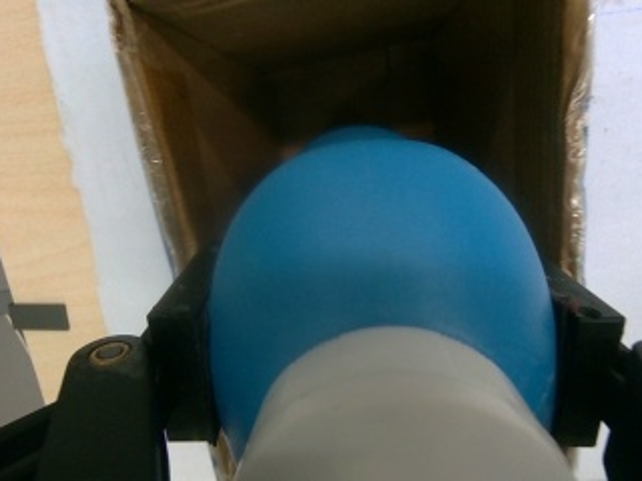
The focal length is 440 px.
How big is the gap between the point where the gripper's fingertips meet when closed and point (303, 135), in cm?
15.4

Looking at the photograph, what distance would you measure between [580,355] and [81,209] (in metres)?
0.312

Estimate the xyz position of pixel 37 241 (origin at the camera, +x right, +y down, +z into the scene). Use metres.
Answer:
(-0.206, 0.001, 0.315)

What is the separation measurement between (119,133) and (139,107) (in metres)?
0.195

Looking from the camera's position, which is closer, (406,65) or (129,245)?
(406,65)

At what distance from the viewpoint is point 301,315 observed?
7.0 cm

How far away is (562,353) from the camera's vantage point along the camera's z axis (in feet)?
0.258

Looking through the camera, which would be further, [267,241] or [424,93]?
[424,93]

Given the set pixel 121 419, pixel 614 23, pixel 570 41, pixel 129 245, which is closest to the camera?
pixel 121 419

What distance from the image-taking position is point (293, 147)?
253 millimetres

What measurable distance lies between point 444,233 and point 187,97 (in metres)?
0.089

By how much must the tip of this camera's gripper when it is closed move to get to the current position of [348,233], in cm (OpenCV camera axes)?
(-0.5, -0.9, -4.2)

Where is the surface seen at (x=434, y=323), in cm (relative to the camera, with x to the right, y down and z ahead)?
(1.8, 1.3, 6.8)

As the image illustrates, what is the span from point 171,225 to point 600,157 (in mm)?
238

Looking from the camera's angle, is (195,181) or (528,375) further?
(195,181)

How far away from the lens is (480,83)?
151mm

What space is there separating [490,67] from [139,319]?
28.1 cm

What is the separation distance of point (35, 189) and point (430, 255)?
320 mm

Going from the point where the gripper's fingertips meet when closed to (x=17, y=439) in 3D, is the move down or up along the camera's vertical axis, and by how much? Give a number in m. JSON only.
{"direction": "down", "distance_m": 0.022}

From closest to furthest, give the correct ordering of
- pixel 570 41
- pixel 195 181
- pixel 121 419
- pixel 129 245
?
pixel 121 419
pixel 570 41
pixel 195 181
pixel 129 245

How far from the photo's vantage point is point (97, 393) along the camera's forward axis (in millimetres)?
60

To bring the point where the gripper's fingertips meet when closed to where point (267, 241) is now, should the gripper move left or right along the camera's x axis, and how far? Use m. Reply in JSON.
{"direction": "left", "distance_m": 0.019}

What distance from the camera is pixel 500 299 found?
71 millimetres

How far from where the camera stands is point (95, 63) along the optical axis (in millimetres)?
265

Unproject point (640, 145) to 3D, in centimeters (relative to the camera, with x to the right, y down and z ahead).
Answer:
(17.6, -5.2, 23.7)

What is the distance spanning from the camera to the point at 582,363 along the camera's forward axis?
75mm

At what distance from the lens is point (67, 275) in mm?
320
